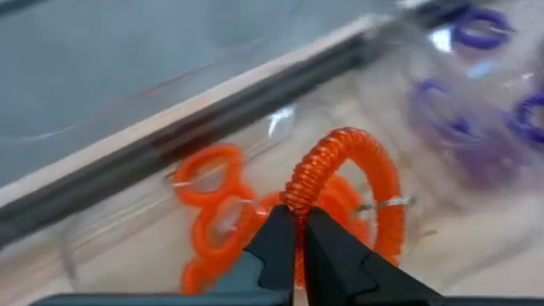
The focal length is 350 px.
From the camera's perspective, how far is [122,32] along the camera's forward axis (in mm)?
1305

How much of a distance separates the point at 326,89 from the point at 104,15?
4.304ft

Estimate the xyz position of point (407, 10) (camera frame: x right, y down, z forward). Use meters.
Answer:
(0.128, -0.134, 0.333)

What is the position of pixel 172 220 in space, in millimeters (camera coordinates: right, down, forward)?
(-71, 49, 249)

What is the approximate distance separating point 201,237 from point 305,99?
14.2 cm

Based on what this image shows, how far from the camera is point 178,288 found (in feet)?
0.757

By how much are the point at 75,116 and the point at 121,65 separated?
0.240 metres

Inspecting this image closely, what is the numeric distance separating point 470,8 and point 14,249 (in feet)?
1.455

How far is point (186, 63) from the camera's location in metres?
1.275

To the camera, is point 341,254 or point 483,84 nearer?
point 341,254

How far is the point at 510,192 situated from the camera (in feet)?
0.896

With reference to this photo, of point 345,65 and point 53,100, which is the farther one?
point 53,100

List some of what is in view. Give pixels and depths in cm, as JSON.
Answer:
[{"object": "orange spring keychain", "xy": [346, 187], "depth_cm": 25.4}]

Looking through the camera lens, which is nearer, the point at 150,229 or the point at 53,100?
the point at 150,229

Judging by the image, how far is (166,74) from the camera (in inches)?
49.27

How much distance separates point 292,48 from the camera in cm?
31.5

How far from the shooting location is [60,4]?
4.374 ft

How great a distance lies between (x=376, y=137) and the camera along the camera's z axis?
286 millimetres
